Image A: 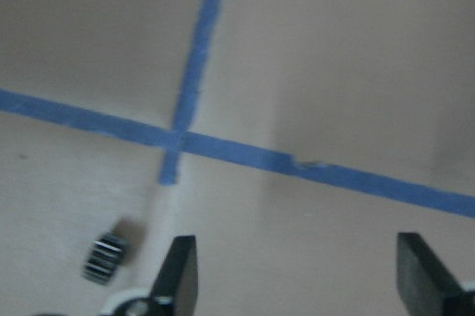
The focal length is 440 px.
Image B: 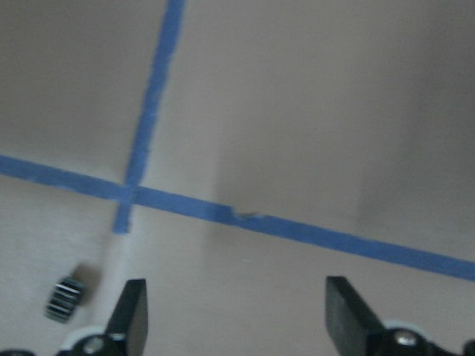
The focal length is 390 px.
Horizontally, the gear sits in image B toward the left.
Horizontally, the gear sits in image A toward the left.
